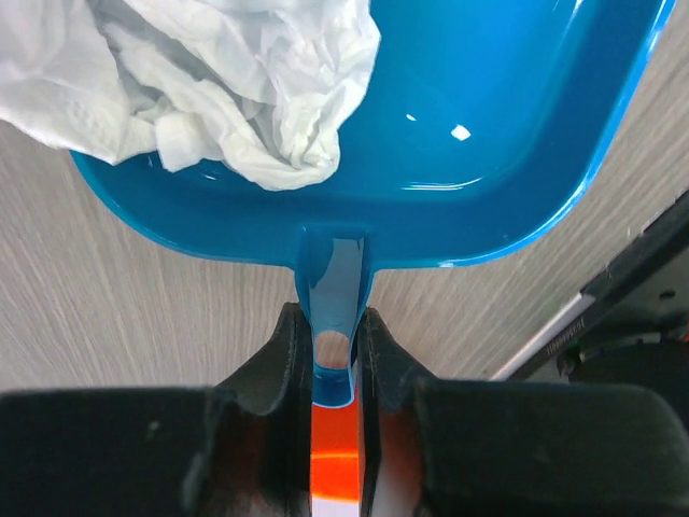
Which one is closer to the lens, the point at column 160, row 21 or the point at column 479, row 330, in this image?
The point at column 160, row 21.

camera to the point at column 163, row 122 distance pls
Approx. 8.8 cm.

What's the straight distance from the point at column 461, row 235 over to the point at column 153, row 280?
Approx. 16.9 cm.

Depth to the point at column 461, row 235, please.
Approx. 10.8 cm.

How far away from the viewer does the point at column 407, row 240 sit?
Approx. 10.9 cm.

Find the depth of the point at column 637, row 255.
Approx. 18.1 cm.

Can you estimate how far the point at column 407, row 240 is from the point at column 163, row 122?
Approx. 6.3 cm.

